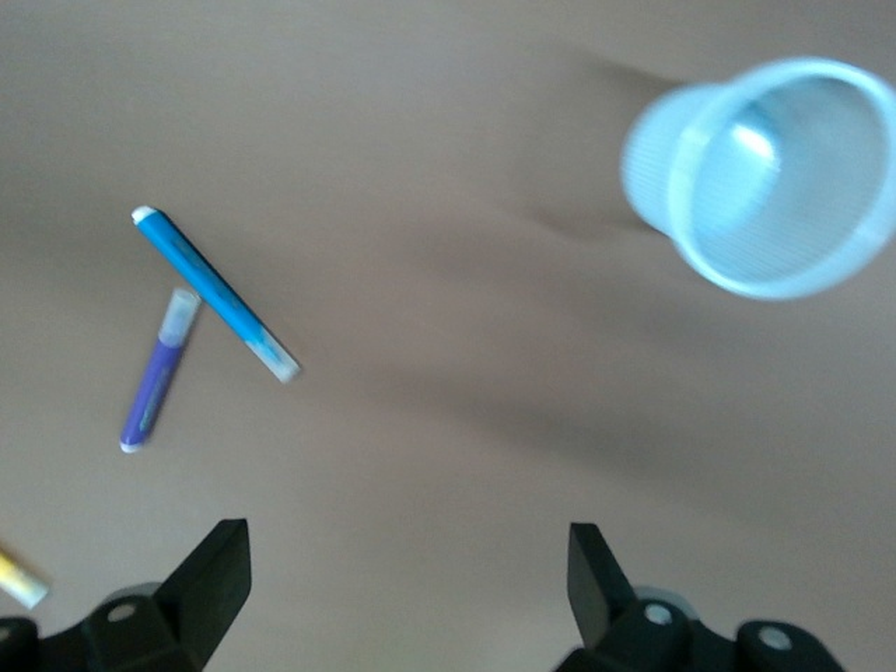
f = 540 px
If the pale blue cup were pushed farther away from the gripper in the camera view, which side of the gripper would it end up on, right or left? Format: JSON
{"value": "right"}
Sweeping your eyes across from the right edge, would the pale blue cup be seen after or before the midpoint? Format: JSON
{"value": "before"}
